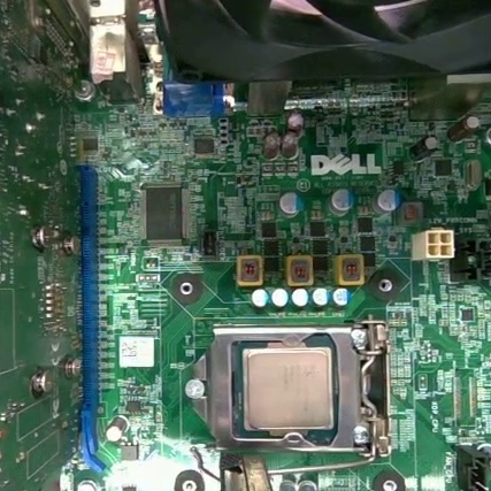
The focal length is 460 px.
Estimate how far from the lens the cpu at pixel <288, 388> is.
1) 2 cm 2) 17 cm 3) 4 cm 4) 8 cm
2
Tell me how wide the cpu at pixel <288, 388> is.
1) 2 cm 2) 3 cm
2
Tell me how far it is between the cpu at pixel <288, 388> and the green motherboard at pixel <416, 345>. [cm] Roughly is fine.
5 cm
Estimate how far from the lens the green graphics card at pixel <27, 288> is.
1) 19 cm 2) 12 cm 3) 8 cm 4) 28 cm
2
